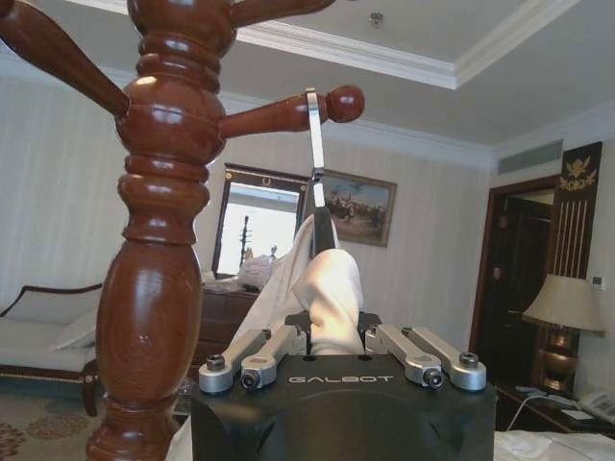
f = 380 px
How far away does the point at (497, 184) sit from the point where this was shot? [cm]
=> 364.9
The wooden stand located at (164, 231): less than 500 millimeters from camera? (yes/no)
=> yes
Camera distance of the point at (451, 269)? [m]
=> 3.689
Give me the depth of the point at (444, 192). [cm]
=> 369.9
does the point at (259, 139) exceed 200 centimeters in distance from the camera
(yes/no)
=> yes
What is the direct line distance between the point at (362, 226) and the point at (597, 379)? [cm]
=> 202.6
